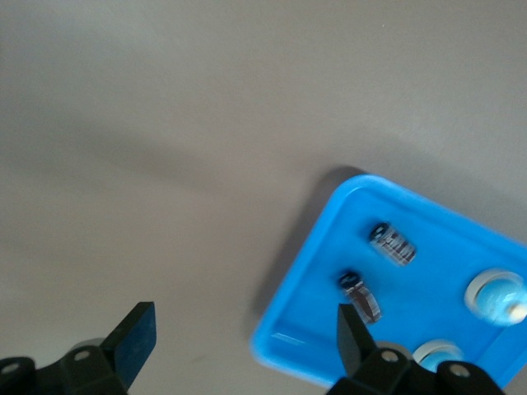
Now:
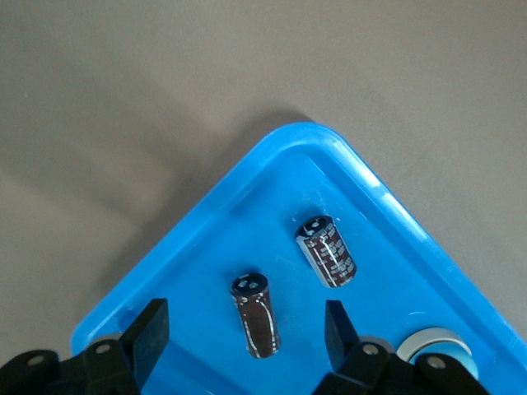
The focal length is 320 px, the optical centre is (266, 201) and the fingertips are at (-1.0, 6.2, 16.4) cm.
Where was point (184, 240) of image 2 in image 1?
[304, 266]
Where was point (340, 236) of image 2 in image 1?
[399, 231]
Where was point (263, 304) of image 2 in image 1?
[364, 288]
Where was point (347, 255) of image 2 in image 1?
[407, 241]
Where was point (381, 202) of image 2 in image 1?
[419, 204]
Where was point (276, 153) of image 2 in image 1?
[343, 198]
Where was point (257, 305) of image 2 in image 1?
[360, 290]
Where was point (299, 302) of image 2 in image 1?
[386, 280]
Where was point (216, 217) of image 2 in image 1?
[317, 247]
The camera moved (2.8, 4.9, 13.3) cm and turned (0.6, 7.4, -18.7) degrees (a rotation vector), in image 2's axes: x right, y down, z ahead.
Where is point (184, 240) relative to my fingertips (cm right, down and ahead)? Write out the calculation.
In image 1: (304, 266)
Lens distortion: small
Without the rotation = (304, 266) rotated by (-0.6, -7.4, 18.7) degrees = (240, 271)
Disparity in x = 240 - 184 = 56 px
Pixels from centre = 240 - 266 = -26 px
Depth = (focal length * move right - pixels from centre * move ahead) / disparity = (320 * 2.8 - (-26) * 13.3) / 56 = (896 - (-345.8)) / 56 = 1241.8 / 56 = 22.2 cm
Right of the camera = (x - centre x) * depth / focal length = (184 - 266) * 22.2 / 320 = -5.7 cm
Down from the camera = (y - centre y) * depth / focal length = (240 - 201) * 22.2 / 320 = 2.7 cm
From the fingertips = (right, down, depth) - fingertips = (-5.7, 2.7, 22.2) - (-1.0, 6.2, 16.4) = (-4.7, -3.5, 5.8) cm
Between the fingers? no
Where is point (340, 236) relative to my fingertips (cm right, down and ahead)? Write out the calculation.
In image 1: (399, 231)
Lens distortion: small
Without the rotation = (399, 231) rotated by (-0.6, -7.4, 18.7) degrees = (337, 266)
Disparity in y = 266 - 236 = 30 px
Pixels from centre = 266 - 201 = 65 px
Depth = (focal length * move down - pixels from centre * move ahead) / disparity = (320 * 4.9 - 65 * 13.3) / 30 = (1568 - 864.5) / 30 = 703.5 / 30 = 23.4 cm
Right of the camera = (x - centre x) * depth / focal length = (340 - 266) * 23.4 / 320 = 5.4 cm
Down from the camera = (y - centre y) * depth / focal length = (236 - 201) * 23.4 / 320 = 2.6 cm
From the fingertips = (right, down, depth) - fingertips = (5.4, 2.6, 23.4) - (-1.0, 6.2, 16.4) = (6.4, -3.6, 7.0) cm
Between the fingers? no
